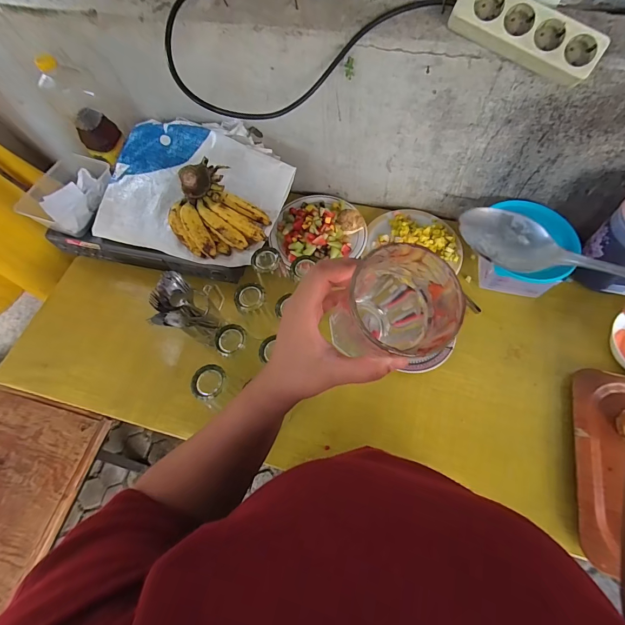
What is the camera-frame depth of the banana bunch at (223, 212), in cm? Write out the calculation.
Edge pixels: (178, 170), (246, 250)
True size across the line of sight ≈ 20.4 cm
Size in the image = √((246 − 178)² + (250 − 170)²) = 105 px
Focal length ≈ 350 px
Distance = focal length × true size ÷ size in the image = 350 × 20.4 ÷ 105 = 68.0 cm
